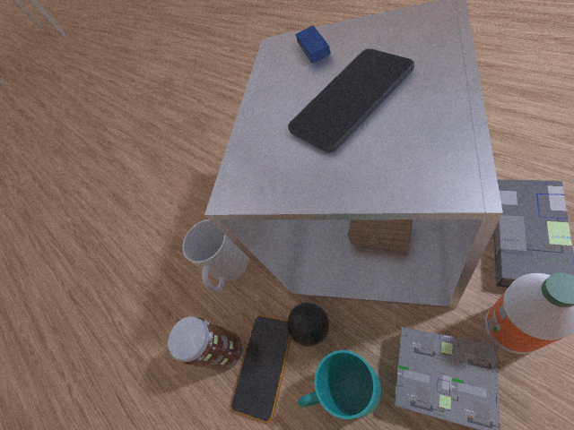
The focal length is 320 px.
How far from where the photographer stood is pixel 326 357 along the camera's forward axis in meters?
0.41

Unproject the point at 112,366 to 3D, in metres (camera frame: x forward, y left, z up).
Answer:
(0.611, 0.333, -0.290)

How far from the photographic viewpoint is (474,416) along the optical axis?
1.243 ft

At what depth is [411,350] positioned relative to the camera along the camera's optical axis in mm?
432

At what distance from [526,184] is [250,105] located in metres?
0.44

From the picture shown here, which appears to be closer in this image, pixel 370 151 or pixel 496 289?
pixel 370 151

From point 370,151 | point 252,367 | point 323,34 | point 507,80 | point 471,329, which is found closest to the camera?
point 370,151

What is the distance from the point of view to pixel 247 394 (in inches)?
19.86

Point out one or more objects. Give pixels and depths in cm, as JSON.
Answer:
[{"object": "mug", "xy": [344, 386], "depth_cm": 47.2}, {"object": "phone", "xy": [350, 98], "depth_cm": 34.5}, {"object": "bottle", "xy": [533, 313], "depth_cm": 33.0}]

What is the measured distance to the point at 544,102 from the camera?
60.8 centimetres

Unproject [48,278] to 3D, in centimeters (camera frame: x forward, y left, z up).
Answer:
(78.7, 58.5, -15.5)

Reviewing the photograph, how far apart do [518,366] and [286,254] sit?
35.4 centimetres

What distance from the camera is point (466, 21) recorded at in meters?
0.36

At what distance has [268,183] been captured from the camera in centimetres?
33.2

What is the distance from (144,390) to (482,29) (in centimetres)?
105.0

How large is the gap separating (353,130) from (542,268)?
13.53 inches

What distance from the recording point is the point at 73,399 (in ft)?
1.98

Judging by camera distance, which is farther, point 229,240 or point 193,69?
point 193,69
